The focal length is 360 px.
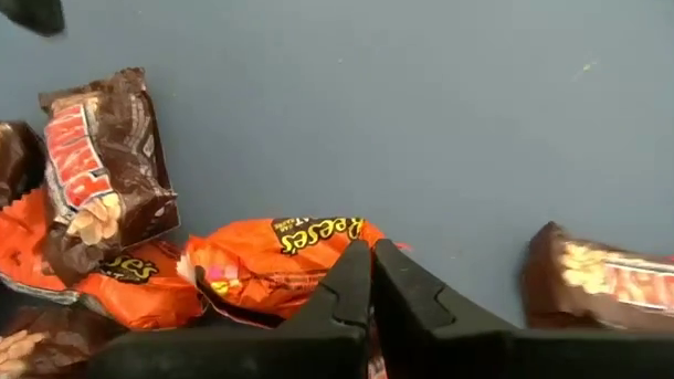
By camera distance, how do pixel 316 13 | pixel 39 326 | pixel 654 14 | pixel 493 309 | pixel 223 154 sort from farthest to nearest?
1. pixel 654 14
2. pixel 316 13
3. pixel 223 154
4. pixel 493 309
5. pixel 39 326

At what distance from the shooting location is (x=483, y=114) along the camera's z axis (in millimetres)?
176

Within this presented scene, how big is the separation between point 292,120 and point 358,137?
0.03m

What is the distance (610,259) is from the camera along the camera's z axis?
12.5cm

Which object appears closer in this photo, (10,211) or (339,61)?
(10,211)

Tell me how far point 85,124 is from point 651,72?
11.04 inches

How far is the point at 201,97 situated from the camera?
0.553 feet

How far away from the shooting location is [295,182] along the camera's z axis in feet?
0.49

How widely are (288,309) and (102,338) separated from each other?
5.7 cm

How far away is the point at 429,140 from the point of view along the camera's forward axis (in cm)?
16.6

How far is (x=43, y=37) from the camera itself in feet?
0.59

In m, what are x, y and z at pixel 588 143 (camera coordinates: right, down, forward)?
(0.122, -0.023, 0.172)

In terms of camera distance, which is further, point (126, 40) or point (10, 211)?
point (126, 40)

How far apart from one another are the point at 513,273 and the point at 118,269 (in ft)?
0.46

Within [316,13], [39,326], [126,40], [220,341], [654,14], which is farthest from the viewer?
[654,14]

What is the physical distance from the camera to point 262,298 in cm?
10.3

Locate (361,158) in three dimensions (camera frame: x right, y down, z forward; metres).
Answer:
(0.011, -0.014, 0.159)

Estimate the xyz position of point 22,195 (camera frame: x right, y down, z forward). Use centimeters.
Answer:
(-11.0, 0.2, 12.5)

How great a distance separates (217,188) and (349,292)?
0.308 ft

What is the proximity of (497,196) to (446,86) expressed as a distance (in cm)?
6.4

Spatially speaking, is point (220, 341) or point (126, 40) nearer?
point (220, 341)

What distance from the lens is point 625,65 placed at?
200 millimetres

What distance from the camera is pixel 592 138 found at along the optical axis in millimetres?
174
